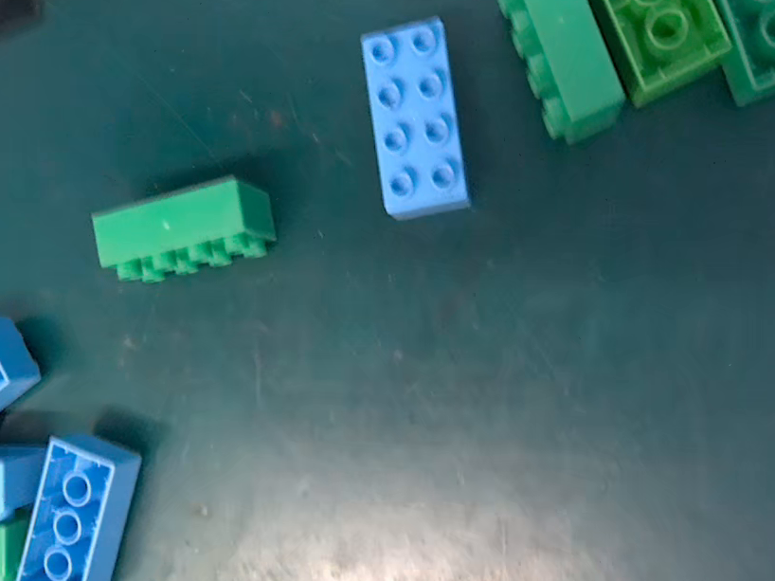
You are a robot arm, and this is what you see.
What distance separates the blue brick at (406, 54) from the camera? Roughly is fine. Approx. 24 centimetres
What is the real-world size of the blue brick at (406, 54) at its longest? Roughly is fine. Approx. 7 centimetres
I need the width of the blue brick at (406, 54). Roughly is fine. Approx. 3 centimetres
